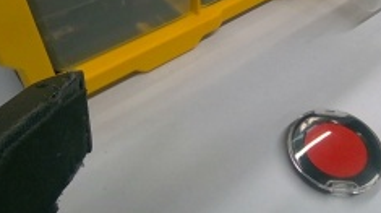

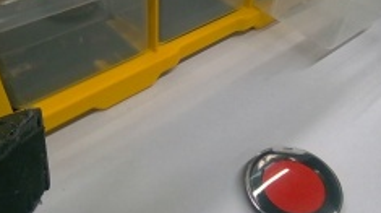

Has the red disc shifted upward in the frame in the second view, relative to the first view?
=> No.
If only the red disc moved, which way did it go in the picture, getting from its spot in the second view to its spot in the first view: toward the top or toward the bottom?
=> Toward the top.
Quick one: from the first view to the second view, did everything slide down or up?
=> Down.
